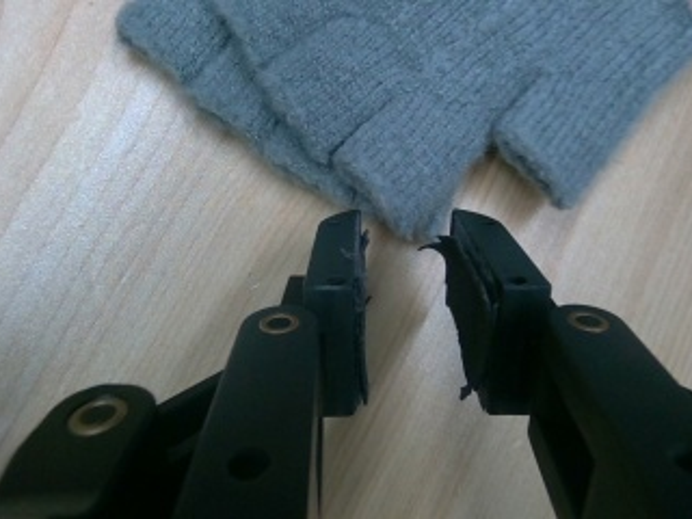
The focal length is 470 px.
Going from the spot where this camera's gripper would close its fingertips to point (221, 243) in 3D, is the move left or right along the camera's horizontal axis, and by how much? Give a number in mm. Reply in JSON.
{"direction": "left", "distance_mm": 42}

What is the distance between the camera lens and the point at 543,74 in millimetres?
118

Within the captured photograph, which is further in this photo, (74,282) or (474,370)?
(74,282)

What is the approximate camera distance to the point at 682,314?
12.9cm

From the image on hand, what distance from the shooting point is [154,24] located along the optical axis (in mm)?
115

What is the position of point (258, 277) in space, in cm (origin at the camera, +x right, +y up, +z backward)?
(-2.1, -0.4, -11.6)

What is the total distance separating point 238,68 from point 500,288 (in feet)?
0.27

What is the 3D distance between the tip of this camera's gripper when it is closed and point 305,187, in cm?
2.9

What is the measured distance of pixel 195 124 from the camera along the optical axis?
118mm

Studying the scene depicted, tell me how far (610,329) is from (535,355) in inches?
0.53

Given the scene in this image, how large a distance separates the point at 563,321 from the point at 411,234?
0.165ft

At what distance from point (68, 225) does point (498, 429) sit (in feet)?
0.38

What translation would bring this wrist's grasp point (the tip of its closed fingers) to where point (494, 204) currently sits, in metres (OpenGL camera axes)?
(0.029, 0.010, -0.019)

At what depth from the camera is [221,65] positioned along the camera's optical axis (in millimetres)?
115

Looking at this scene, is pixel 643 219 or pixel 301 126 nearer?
pixel 301 126

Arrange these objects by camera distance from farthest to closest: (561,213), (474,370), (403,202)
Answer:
(561,213) > (403,202) > (474,370)

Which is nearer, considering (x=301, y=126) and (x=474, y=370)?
(x=474, y=370)

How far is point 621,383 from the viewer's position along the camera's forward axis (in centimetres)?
5.9

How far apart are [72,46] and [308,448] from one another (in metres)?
0.12

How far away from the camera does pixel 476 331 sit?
8.5cm

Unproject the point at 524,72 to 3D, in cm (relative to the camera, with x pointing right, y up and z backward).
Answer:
(4.6, 4.9, -11.9)

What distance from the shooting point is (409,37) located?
0.12 m

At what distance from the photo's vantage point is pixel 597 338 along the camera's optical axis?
0.224 feet

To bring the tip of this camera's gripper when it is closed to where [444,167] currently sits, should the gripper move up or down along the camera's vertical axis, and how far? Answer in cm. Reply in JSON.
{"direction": "up", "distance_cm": 1.8}

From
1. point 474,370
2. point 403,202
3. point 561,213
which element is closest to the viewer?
point 474,370

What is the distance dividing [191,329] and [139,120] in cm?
5.2

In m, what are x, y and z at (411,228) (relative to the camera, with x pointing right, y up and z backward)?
(0.016, 0.007, -0.111)
